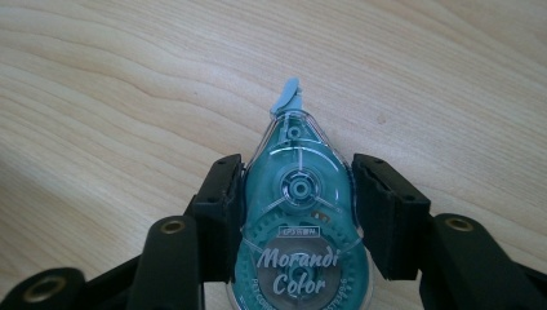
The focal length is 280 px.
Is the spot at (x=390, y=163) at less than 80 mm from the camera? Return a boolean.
False

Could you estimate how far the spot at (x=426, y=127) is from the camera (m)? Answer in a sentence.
The spot at (x=426, y=127) lies at roughly 0.146 m from the camera.

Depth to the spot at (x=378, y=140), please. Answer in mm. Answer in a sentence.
Along the camera's viewing axis, the spot at (x=378, y=140) is 145 mm out.

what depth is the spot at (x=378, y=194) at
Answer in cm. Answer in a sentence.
Looking through the camera, the spot at (x=378, y=194) is about 8.0 cm away.

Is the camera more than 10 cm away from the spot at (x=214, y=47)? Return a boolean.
True

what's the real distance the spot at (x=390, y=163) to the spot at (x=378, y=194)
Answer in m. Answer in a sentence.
The distance of the spot at (x=390, y=163) from the spot at (x=378, y=194) is about 0.069 m.

